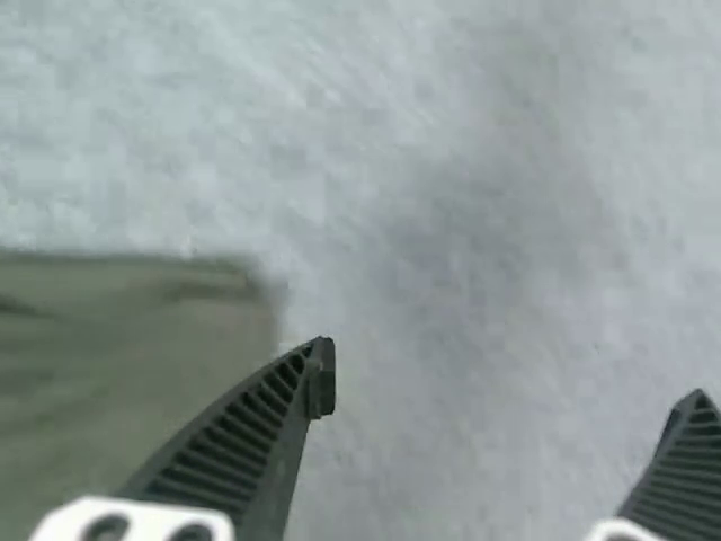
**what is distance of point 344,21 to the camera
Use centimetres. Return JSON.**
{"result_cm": 19.2}

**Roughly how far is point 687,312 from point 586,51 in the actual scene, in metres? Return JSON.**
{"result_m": 0.121}

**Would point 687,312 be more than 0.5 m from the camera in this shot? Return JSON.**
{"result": false}

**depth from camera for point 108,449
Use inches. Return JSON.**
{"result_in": 6.9}

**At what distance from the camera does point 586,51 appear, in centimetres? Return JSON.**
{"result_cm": 21.4}

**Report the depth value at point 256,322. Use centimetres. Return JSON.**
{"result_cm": 18.5}

